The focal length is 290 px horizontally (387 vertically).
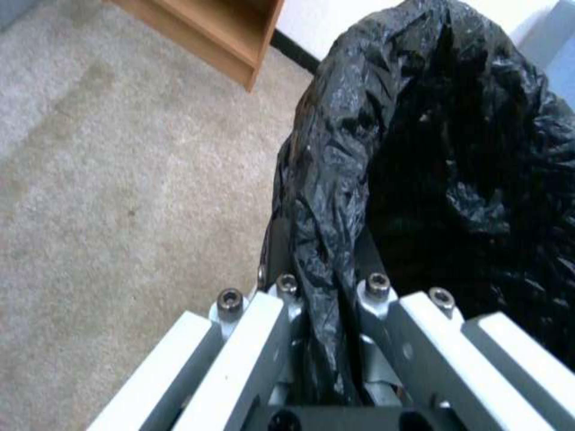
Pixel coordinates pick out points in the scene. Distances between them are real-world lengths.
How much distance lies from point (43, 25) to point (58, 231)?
14.43 inches

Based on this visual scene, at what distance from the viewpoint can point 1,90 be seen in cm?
44.4

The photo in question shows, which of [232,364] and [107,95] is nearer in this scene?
[232,364]

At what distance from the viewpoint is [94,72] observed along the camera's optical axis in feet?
1.83

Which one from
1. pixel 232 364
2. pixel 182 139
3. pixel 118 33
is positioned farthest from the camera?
pixel 118 33

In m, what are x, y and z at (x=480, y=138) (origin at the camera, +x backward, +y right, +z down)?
(-0.189, 0.124, -0.036)

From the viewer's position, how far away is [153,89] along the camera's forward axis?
2.034 ft

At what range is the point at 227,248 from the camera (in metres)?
0.51

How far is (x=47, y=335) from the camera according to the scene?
1.072 ft

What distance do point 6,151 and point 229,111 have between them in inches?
16.52

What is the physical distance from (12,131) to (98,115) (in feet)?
0.39

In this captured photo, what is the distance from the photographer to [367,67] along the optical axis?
0.421ft

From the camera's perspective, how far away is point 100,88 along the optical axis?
546mm

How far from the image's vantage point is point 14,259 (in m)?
0.35

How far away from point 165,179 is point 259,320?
49.0 centimetres

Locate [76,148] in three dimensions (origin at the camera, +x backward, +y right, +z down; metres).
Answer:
(-0.460, -0.337, -0.077)

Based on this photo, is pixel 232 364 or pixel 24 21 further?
pixel 24 21

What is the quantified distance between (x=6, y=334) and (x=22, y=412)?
6.7 cm

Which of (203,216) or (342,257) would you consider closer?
(342,257)

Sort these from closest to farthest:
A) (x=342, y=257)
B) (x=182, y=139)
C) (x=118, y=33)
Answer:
(x=342, y=257) < (x=182, y=139) < (x=118, y=33)

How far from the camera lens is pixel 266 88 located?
0.88 m

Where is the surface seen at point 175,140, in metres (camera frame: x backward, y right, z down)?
(-0.578, -0.224, -0.108)

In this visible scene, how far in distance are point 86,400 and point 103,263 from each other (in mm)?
132
